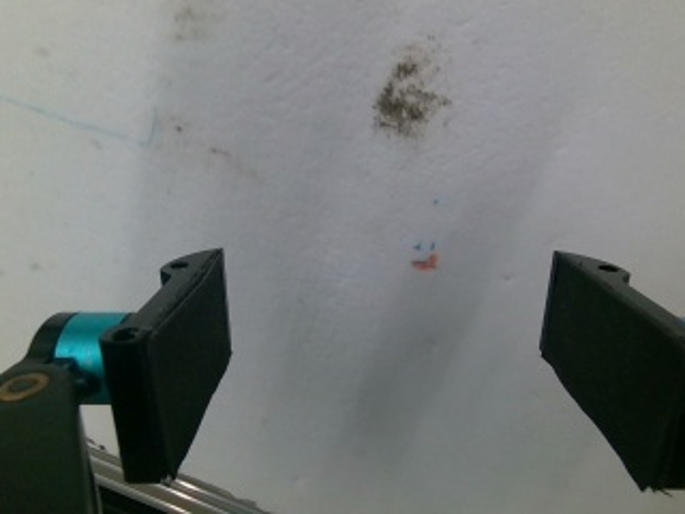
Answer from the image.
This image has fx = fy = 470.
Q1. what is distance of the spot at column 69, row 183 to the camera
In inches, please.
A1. 6.7 inches

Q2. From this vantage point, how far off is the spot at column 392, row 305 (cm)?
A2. 16.7 centimetres

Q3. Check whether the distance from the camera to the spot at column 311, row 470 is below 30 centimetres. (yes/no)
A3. Yes

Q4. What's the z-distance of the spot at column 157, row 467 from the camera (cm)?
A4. 6.9 centimetres

